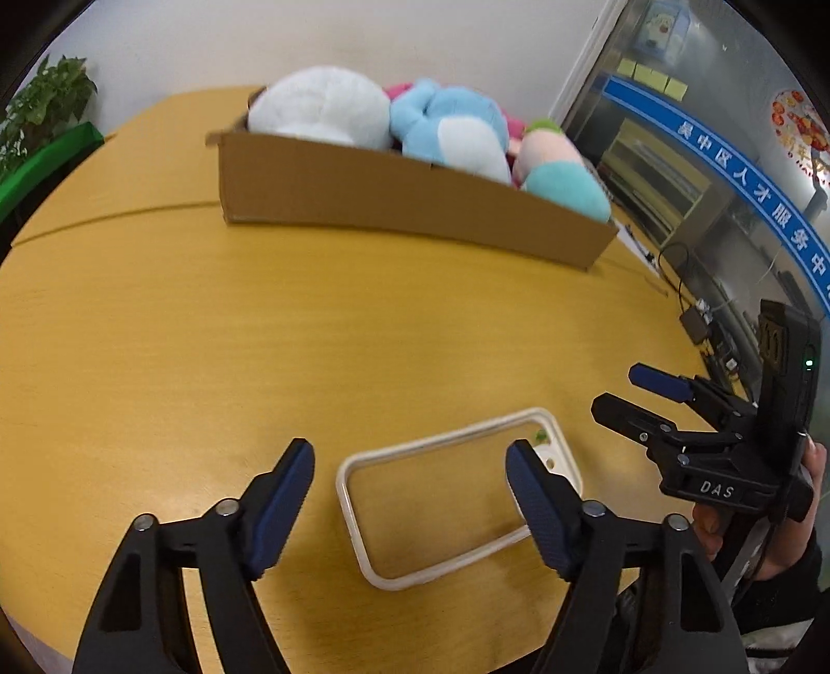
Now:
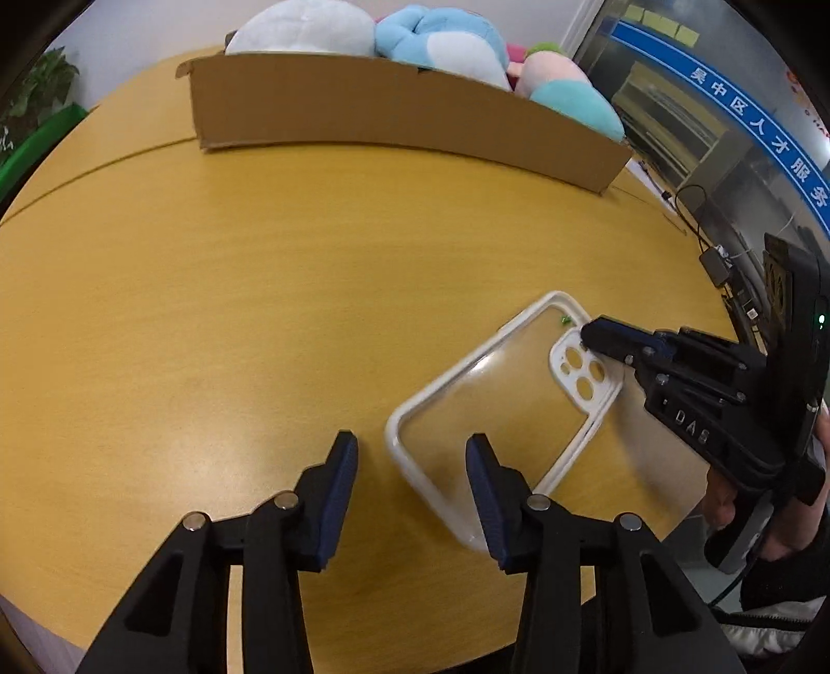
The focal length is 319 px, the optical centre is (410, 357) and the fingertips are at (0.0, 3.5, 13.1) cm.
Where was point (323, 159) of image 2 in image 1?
[337, 245]
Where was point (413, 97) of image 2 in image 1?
[422, 191]
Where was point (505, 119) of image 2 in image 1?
[503, 211]
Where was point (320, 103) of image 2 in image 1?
[337, 191]
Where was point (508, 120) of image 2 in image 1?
[506, 212]
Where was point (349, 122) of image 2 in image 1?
[362, 209]
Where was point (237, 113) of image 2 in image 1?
[261, 191]
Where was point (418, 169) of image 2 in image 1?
[422, 259]
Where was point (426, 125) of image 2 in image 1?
[431, 215]
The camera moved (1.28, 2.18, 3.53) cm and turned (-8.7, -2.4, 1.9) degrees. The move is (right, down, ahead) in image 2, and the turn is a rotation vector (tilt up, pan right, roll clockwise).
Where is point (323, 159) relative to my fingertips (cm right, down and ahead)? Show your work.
Same point in image 1: (337, 245)
Lens distortion: too large to triangulate
Estimated depth ≈ 20.2 cm
Right of the camera ≈ -6.7 cm
Down from the camera ≈ -15.1 cm
Offset = (right, down, depth) − fingertips = (-6.7, -15.1, 20.2) − (0.0, 3.5, 13.1) = (-6.7, -18.6, 7.1) cm
Would closing now pinch that exact spot? no
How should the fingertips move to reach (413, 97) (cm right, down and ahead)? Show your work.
Same point in image 1: (422, 191)
Lens distortion: too large to triangulate
Estimated depth ≈ 18.2 cm
Right of the camera ≈ 0.2 cm
Down from the camera ≈ -19.8 cm
Offset = (right, down, depth) − fingertips = (0.2, -19.8, 18.2) − (0.0, 3.5, 13.1) = (0.2, -23.3, 5.1) cm
Would closing now pinch that exact spot? no
